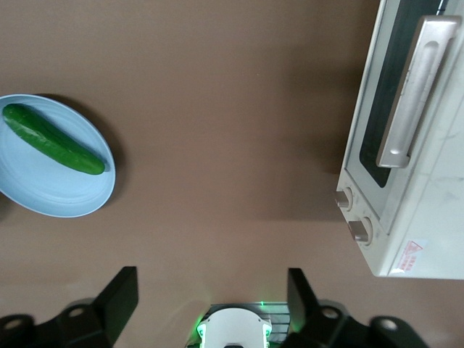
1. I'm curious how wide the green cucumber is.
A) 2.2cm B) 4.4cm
B)
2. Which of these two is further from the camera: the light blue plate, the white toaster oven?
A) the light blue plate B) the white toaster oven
A)
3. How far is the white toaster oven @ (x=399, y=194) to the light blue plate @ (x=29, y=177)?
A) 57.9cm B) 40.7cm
A)
